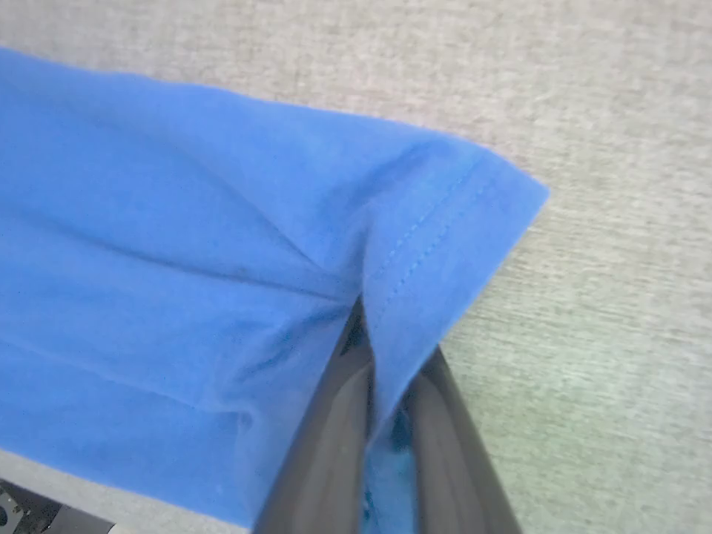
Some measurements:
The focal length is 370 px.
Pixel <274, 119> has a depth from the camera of 9 cm.
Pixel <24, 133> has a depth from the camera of 11 cm.
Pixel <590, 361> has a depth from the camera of 9 cm.
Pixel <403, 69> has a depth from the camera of 9 cm.
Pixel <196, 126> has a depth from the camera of 9 cm.
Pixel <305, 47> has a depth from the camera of 10 cm.
